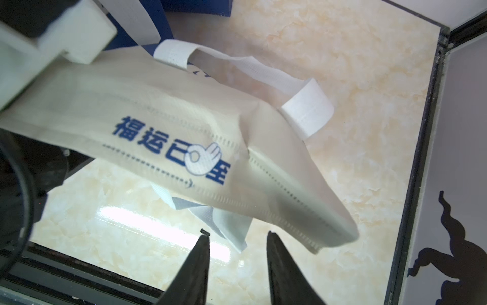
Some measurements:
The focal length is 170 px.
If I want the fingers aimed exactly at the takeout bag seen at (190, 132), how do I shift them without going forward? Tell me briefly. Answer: Approximately 2.3 centimetres to the left and 5.7 centimetres up.
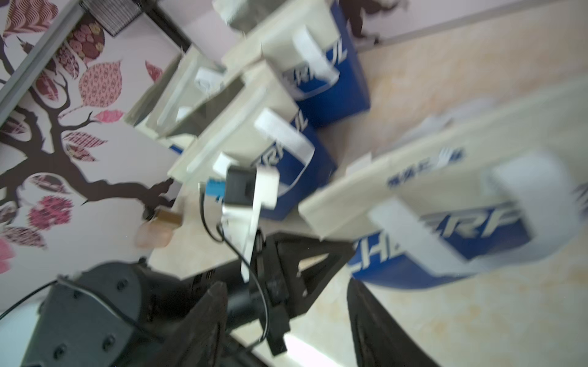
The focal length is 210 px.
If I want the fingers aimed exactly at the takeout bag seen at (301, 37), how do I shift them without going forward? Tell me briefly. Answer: Approximately 1.9 centimetres to the right and 12.5 centimetres up.
